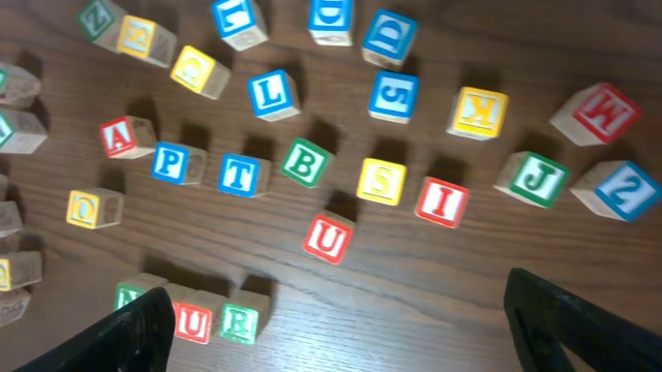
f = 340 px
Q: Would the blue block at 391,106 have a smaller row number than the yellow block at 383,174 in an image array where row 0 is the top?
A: yes
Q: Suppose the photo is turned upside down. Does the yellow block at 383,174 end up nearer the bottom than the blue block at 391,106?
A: no
